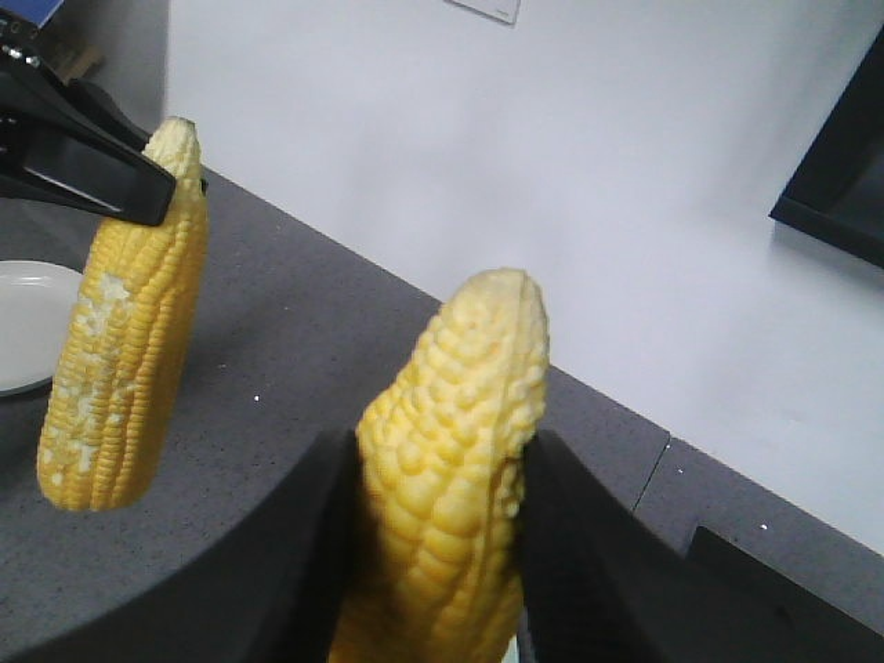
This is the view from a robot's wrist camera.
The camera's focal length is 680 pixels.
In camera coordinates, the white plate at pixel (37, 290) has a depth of 0.739 m.
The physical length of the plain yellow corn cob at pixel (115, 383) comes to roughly 0.176 m.
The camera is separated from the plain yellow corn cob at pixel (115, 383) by 0.295 m.
